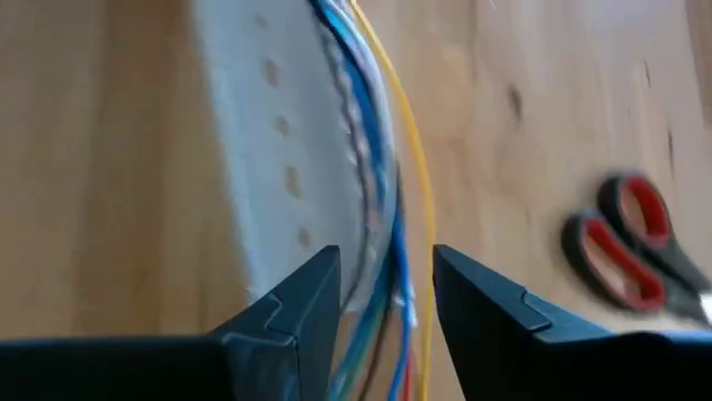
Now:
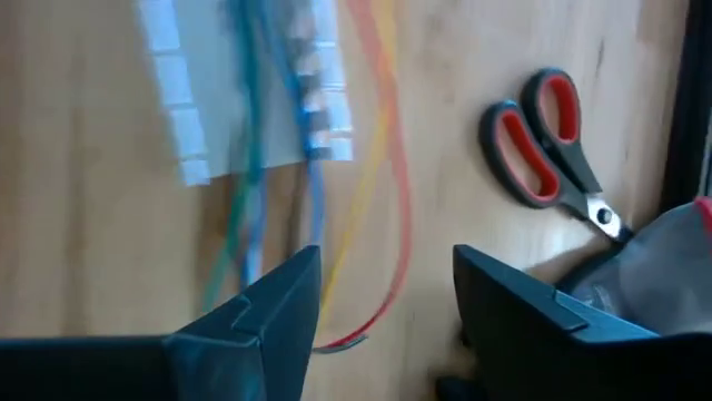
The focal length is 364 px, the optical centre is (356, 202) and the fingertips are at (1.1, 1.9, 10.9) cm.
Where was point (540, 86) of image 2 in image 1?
[618, 190]
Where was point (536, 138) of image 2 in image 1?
[627, 244]
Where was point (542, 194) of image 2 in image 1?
[644, 298]
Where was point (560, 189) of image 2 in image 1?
[665, 292]
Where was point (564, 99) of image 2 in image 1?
[646, 200]
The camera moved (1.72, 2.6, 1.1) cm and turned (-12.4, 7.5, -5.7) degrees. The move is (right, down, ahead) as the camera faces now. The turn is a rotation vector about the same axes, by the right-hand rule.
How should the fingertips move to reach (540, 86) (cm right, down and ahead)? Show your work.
Same point in image 1: (618, 190)
Lens distortion: small
With the camera's turn undone = (618, 190) rotated by (12.4, -7.5, 5.7) degrees = (560, 136)
Shift in y = 136 - 86 = 50 px
Pixels from centre = 136 - 202 = -66 px
Depth = (focal length · move down - pixels from centre · move ahead) / shift = (364 · 2.6 - (-66) · 1.1) / 50 = (946.4 - (-72.6)) / 50 = 1019 / 50 = 20.4 cm
Right of the camera = (x - centre x) · depth / focal length = (540 - 356) · 20.4 / 364 = 10.3 cm
Down from the camera = (y - centre y) · depth / focal length = (86 - 202) · 20.4 / 364 = -6.5 cm
From the fingertips = (right, down, depth) - fingertips = (10.3, -6.5, 20.4) - (1.1, 1.9, 10.9) = (9.2, -8.4, 9.5) cm
Would closing now pinch that exact spot? no
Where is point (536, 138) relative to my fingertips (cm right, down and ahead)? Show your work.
Same point in image 1: (627, 244)
Lens distortion: small
With the camera's turn undone = (627, 244) rotated by (12.4, -7.5, 5.7) degrees = (556, 187)
Shift in y = 187 - 138 = 49 px
Pixels from centre = 187 - 202 = -15 px
Depth = (focal length · move down - pixels from centre · move ahead) / shift = (364 · 2.6 - (-15) · 1.1) / 49 = (946.4 - (-16.5)) / 49 = 962.9 / 49 = 19.7 cm
Right of the camera = (x - centre x) · depth / focal length = (536 - 356) · 19.7 / 364 = 9.7 cm
Down from the camera = (y - centre y) · depth / focal length = (138 - 202) · 19.7 / 364 = -3.5 cm
From the fingertips = (right, down, depth) - fingertips = (9.7, -3.5, 19.7) - (1.1, 1.9, 10.9) = (8.6, -5.4, 8.8) cm
Would closing now pinch that exact spot? no
